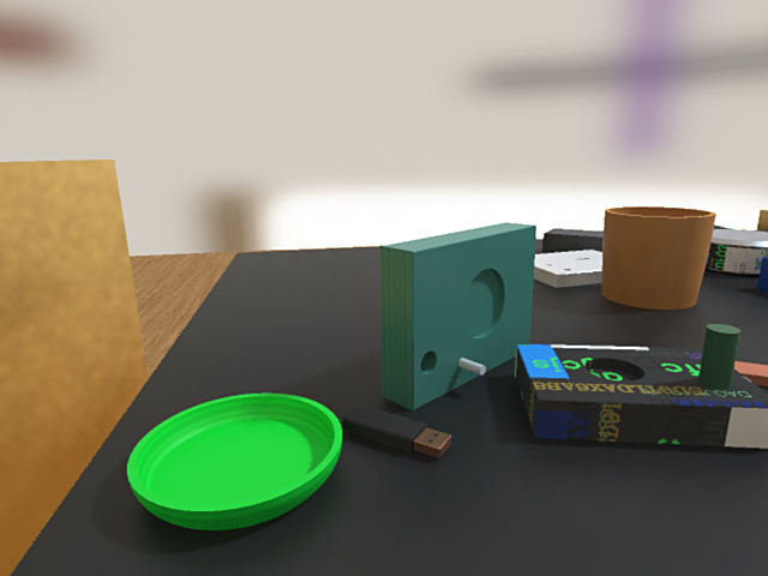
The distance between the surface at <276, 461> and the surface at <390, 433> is 4.8cm.
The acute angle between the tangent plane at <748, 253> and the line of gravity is 0 deg.
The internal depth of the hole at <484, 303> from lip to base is 0.4cm.
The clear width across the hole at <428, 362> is 1.2cm.
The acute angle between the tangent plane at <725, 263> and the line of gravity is 0 deg.
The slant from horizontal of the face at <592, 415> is 90 deg.
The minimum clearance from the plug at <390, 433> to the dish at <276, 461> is 0.8cm.
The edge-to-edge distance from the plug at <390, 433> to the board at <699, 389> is 3.8cm.
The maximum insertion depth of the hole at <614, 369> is 0.6cm.
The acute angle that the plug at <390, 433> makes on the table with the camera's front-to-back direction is 58 deg.
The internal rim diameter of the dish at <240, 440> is 7.4cm.
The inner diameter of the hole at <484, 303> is 3.9cm.
